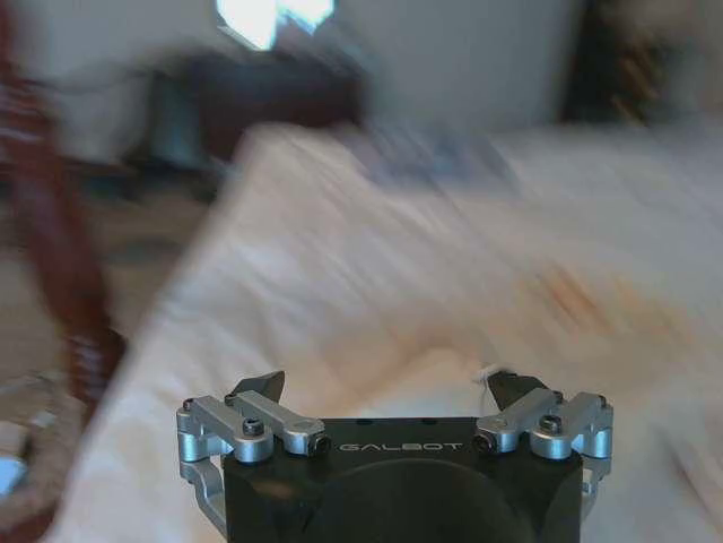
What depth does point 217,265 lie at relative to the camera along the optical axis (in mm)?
687

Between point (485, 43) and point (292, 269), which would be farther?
point (485, 43)

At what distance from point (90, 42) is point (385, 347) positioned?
354.5 centimetres

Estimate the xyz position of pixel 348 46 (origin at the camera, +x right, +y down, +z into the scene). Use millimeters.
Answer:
(-90, -1449, 2792)

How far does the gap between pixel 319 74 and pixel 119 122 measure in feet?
4.09

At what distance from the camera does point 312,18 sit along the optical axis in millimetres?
2782

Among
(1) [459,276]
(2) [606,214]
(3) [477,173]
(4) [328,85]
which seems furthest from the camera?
(4) [328,85]

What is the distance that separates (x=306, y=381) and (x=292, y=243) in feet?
1.09

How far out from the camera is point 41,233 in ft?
1.89

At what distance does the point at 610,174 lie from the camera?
3.960 ft

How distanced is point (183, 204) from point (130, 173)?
35.3cm

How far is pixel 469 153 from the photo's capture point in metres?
1.19

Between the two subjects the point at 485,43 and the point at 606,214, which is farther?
the point at 485,43

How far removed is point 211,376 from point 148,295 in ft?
5.15

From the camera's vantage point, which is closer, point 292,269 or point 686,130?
point 292,269

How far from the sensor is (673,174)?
1.07m

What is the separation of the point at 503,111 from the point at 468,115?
0.29 m

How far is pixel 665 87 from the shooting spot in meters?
2.38

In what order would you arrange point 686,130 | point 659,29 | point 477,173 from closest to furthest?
1. point 477,173
2. point 686,130
3. point 659,29

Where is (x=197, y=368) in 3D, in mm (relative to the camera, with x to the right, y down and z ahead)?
(-169, 93, 452)

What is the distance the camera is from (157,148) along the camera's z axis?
3.00 metres

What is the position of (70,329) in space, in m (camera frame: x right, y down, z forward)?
(-0.425, 0.077, 0.643)

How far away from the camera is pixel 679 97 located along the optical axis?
2.29 m
